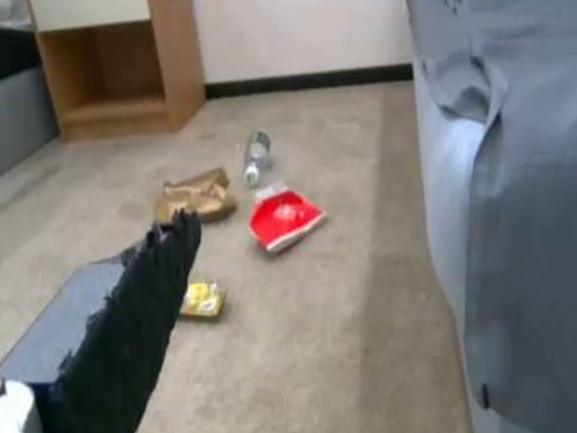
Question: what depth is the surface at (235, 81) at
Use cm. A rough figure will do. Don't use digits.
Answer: One hundred eighty-nine centimetres.

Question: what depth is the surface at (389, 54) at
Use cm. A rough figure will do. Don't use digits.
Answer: One hundred seventy-four centimetres.

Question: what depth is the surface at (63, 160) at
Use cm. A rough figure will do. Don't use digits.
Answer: One hundred fifty-six centimetres.

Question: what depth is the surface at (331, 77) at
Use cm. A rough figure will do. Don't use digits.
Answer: One hundred eighty centimetres.

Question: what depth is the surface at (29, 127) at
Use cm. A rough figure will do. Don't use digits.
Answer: One hundred sixty-four centimetres.

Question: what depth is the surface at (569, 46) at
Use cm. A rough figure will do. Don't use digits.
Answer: Forty-two centimetres.

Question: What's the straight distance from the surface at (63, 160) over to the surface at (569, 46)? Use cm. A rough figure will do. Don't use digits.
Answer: One hundred forty-eight centimetres.

